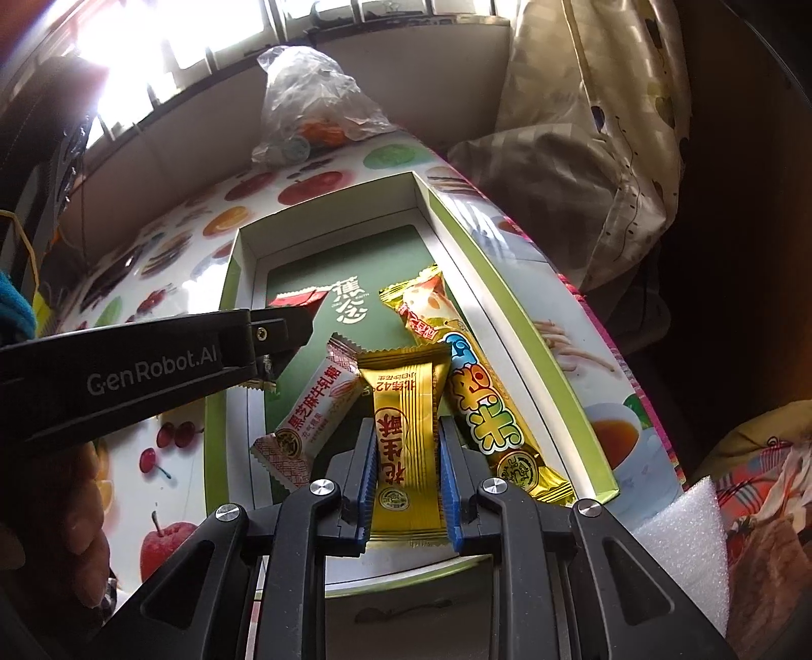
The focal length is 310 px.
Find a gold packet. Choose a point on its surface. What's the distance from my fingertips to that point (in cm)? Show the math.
Where the fingertips would meet: at (407, 431), depth ≈ 12.9 cm
Gold packet: at (477, 395), depth ≈ 11.5 cm
Forward = object depth - fingertip depth = 11.5 - 12.9 = -1.4 cm
Right of the fingertips ≈ 2.7 cm
Down from the fingertips ≈ -1.8 cm
Total distance = √(forward² + right² + down²) = √((-1.4)² + 2.7² + (-1.8)²) = 3.5 cm
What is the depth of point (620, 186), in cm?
36.4
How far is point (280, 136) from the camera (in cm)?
37.2
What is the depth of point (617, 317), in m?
0.50
